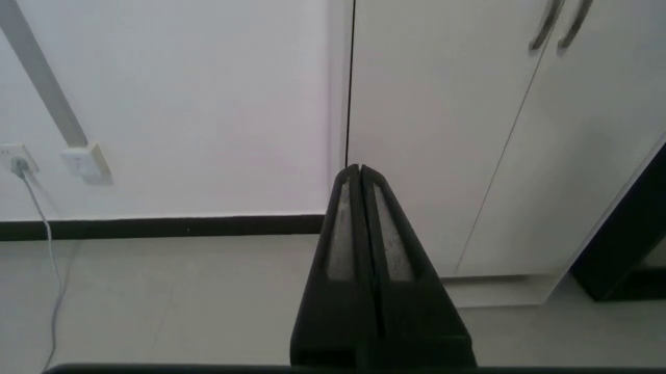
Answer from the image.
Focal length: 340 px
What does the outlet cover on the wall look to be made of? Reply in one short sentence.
It looks like it is made of plastic.
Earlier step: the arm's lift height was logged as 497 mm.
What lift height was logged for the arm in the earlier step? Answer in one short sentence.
The logged lift height was 497 mm.
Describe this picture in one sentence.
A black two-fingered gripper points into a room with a pale floor, a white wall with sockets and a plugged-in cable on the left, and a white cabinet on the right.
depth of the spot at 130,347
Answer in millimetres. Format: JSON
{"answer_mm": 710}
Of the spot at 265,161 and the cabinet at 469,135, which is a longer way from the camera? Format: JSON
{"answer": "spot at 265,161"}
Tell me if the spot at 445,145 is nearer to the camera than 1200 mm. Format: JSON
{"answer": true}
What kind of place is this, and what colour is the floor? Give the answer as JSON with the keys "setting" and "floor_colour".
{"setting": "indoor room", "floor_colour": "light grey"}
